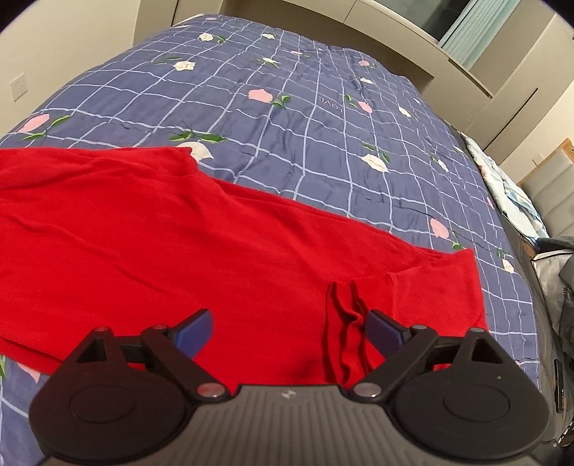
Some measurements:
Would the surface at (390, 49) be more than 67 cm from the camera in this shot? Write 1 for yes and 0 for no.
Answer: 1
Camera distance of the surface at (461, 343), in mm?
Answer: 80 mm
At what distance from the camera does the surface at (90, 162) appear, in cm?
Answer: 17.2 cm
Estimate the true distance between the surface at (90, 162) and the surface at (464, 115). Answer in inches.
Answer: 79.6 in
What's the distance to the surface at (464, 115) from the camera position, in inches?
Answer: 54.6 in
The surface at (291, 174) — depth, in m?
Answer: 0.305 m
